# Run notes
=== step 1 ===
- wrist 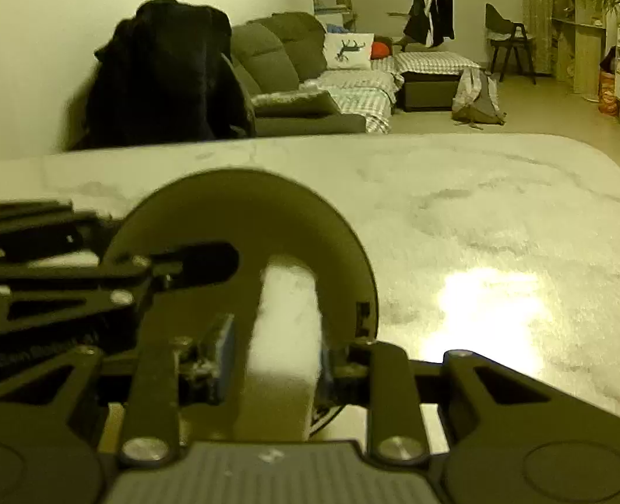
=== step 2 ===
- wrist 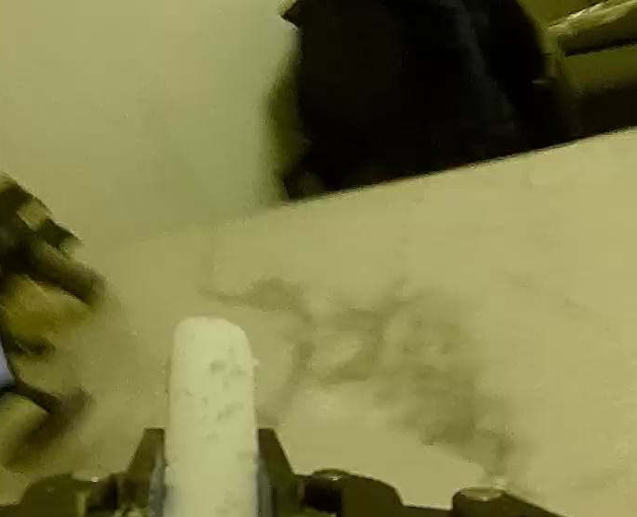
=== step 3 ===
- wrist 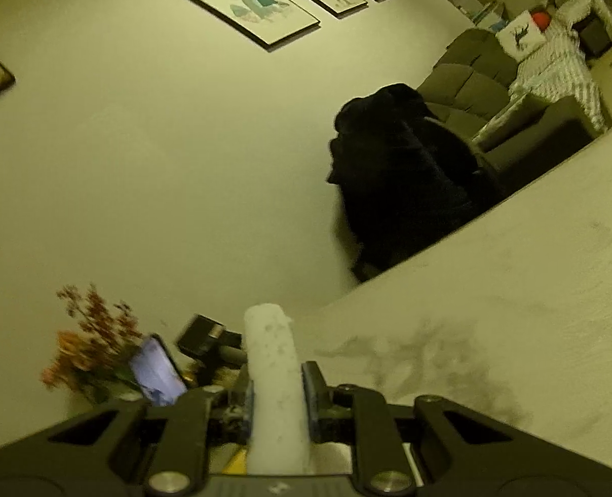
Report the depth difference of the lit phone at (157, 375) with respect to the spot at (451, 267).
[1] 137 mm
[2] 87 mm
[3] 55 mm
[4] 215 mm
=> [3] 55 mm
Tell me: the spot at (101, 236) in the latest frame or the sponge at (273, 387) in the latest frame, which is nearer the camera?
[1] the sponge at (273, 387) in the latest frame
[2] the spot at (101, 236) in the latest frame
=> [1] the sponge at (273, 387) in the latest frame
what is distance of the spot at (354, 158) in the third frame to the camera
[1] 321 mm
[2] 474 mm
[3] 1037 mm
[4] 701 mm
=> [3] 1037 mm
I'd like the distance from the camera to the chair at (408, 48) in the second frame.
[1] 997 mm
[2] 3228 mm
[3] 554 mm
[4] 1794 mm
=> [1] 997 mm
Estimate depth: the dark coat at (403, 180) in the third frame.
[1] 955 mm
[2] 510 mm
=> [1] 955 mm
